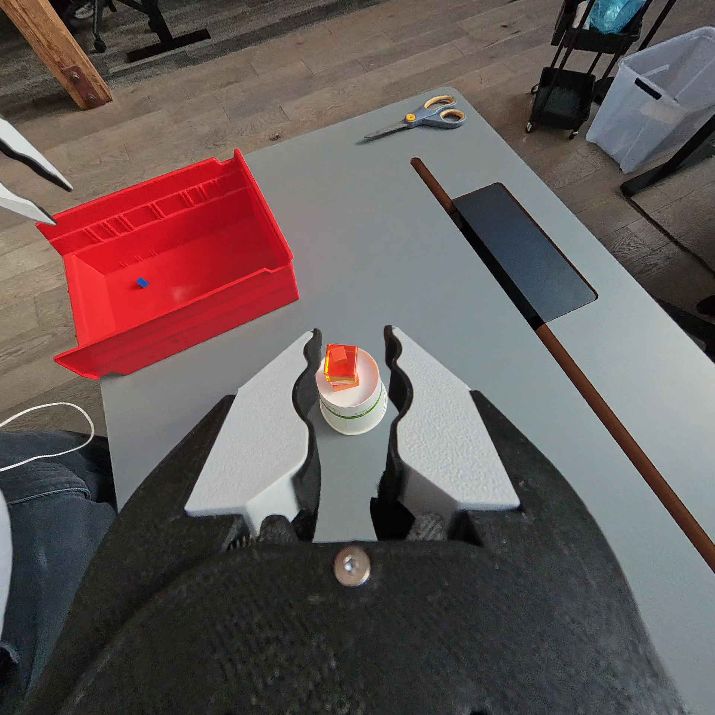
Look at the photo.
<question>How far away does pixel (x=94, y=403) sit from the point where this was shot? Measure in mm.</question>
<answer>Approximately 1190 mm</answer>
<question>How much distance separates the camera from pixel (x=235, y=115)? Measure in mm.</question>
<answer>Approximately 1774 mm</answer>
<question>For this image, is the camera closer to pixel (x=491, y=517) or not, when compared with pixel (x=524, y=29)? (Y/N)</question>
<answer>Y</answer>
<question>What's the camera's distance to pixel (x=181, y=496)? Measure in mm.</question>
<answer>Approximately 65 mm</answer>
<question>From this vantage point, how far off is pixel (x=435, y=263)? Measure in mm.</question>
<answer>Approximately 464 mm</answer>
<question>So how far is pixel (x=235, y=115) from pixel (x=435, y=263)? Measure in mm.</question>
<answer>Approximately 2022 mm</answer>
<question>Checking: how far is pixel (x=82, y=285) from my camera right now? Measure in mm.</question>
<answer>Approximately 423 mm</answer>
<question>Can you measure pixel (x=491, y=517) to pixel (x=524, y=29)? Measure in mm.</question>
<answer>Approximately 3085 mm</answer>
